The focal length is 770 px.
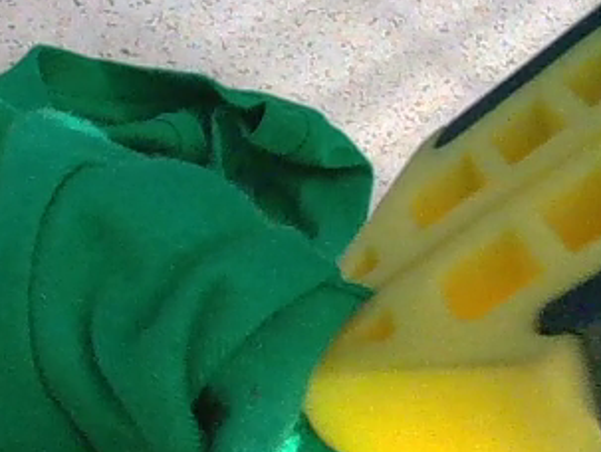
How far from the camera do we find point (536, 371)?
0.071 meters

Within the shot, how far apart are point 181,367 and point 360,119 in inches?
11.75

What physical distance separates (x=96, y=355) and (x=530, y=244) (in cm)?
5.3

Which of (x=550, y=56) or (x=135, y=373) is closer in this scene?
(x=135, y=373)

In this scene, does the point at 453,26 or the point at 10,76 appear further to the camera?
the point at 453,26

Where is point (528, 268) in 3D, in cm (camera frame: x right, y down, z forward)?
(2.3, 0.4, 8.4)

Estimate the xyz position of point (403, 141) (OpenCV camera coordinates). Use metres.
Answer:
(0.048, -0.040, 0.382)

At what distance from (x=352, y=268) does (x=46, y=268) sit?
0.134 feet

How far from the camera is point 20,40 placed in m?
0.304

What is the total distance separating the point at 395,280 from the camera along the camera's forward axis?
0.307 ft

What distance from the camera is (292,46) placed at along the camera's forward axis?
37.8 centimetres

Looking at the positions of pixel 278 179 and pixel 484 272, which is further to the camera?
pixel 278 179

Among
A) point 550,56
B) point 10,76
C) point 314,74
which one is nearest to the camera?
point 550,56

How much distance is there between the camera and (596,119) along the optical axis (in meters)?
0.094

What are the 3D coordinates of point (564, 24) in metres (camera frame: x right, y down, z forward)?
(0.162, -0.125, 0.506)

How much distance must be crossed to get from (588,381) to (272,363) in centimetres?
3.3

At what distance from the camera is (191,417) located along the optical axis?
0.086 m

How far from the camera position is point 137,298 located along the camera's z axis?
0.095 m

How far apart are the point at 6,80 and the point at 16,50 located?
48mm

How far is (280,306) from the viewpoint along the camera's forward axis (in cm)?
9.1

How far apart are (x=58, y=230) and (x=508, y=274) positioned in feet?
0.186

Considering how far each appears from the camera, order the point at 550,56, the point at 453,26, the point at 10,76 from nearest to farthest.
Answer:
the point at 550,56 < the point at 10,76 < the point at 453,26

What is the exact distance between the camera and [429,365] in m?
0.080
